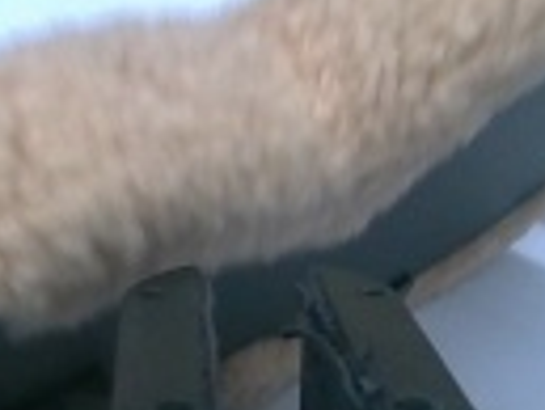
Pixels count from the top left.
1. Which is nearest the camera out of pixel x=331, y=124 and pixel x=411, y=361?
pixel x=411, y=361
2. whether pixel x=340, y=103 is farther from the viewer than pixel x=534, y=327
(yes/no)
no
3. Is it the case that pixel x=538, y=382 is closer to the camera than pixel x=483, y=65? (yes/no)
no
